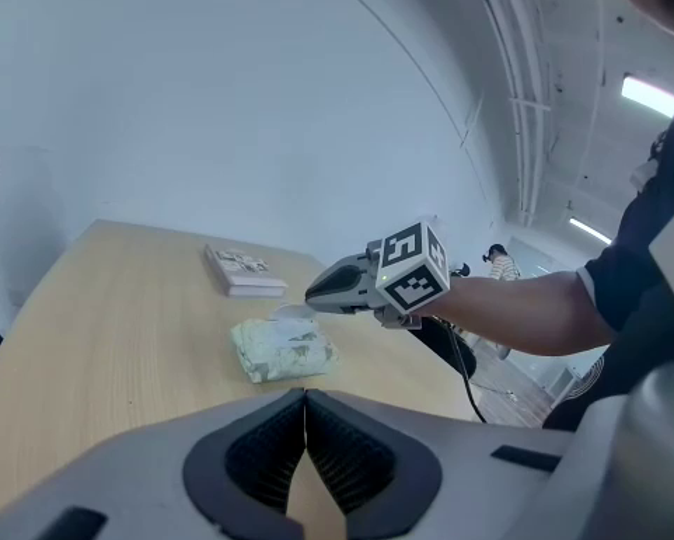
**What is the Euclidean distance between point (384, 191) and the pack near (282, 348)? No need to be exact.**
134 centimetres

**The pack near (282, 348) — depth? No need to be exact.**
29 centimetres

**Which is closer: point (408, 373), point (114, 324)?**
point (114, 324)

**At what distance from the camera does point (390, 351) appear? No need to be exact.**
57 centimetres

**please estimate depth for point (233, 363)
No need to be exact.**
29 centimetres

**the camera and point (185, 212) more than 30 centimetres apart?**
yes

